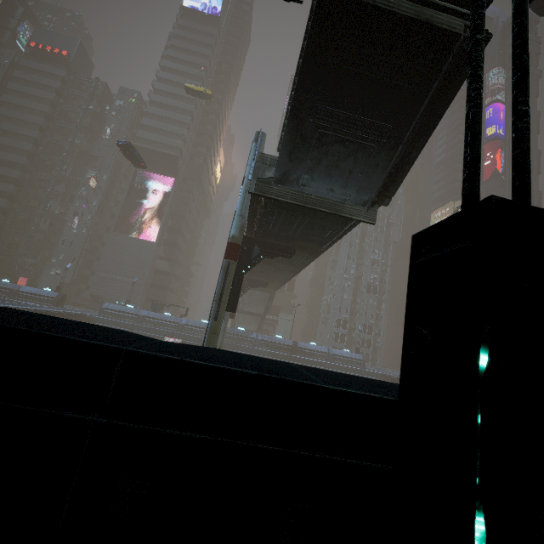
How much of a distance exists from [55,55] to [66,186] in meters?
28.3

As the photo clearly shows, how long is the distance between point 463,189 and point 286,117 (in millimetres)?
10969

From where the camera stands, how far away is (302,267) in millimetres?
22469

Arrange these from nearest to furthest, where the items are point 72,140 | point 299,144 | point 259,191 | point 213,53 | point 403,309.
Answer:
point 299,144 → point 259,191 → point 72,140 → point 213,53 → point 403,309

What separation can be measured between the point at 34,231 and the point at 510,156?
11127 cm

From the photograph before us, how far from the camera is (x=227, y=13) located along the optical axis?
220 ft

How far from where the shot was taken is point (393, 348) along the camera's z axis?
249 ft

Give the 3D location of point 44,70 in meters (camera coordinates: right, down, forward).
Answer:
(-47.00, -41.55, 56.22)

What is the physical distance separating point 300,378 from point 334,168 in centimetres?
1025

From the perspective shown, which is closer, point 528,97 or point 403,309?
point 528,97

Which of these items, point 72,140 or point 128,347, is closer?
point 128,347

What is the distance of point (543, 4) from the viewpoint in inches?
838

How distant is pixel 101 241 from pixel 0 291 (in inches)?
750

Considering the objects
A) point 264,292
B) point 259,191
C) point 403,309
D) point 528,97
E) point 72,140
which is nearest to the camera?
point 528,97

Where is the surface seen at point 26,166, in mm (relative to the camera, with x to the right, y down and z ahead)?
(-47501, -20499, 52688)

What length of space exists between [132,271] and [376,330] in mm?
52939

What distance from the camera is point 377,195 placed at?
36.8 feet

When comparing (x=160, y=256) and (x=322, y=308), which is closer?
(x=160, y=256)

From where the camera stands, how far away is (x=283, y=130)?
11.2 meters

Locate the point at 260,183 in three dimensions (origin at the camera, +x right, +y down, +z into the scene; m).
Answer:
(-0.48, -3.69, 11.30)

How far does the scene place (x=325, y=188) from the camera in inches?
444

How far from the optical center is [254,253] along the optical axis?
682 inches

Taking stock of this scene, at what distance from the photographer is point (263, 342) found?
4275cm
